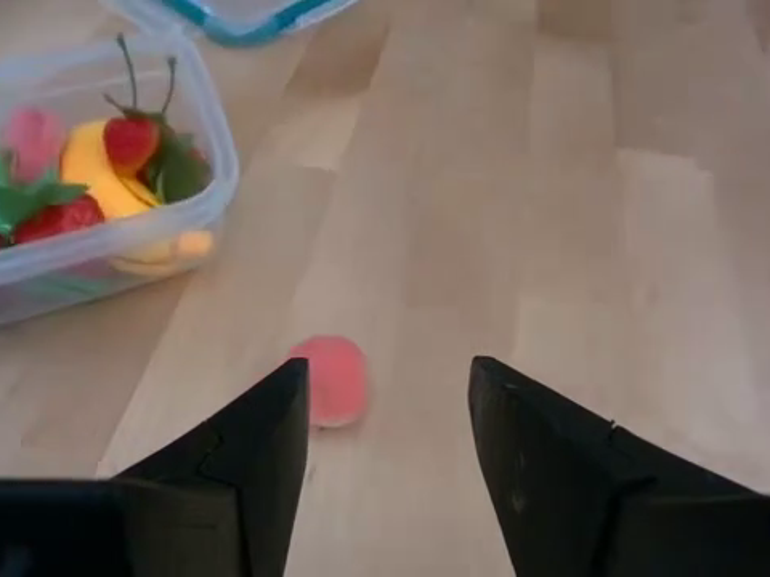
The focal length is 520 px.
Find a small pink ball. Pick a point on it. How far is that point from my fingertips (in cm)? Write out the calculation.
Where the fingertips would meet: at (382, 384), depth ≈ 11.0 cm
Small pink ball: at (337, 371), depth ≈ 18.3 cm
Forward = object depth − fingertip depth = 18.3 − 11.0 = 7.3 cm
Right of the fingertips ≈ -0.9 cm
Down from the fingertips ≈ 0.8 cm
Distance = √(forward² + right² + down²) = √(7.3² + (-0.9)² + 0.8²) = 7.4 cm
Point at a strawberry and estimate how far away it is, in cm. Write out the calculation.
Location: (66, 217)
Edges: (13, 235), (98, 206)
Size in the image = √((98 − 13)² + (235 − 206)²) = 90 px
Real size ≈ 3.4 cm
Depth = focal length × real size / size in the image = 520 × 3.4 / 90 = 19.6 cm
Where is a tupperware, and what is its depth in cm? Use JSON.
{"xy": [37, 278], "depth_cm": 19.1}
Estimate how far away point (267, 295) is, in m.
0.23
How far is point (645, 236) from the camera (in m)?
0.25
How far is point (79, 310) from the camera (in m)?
0.22
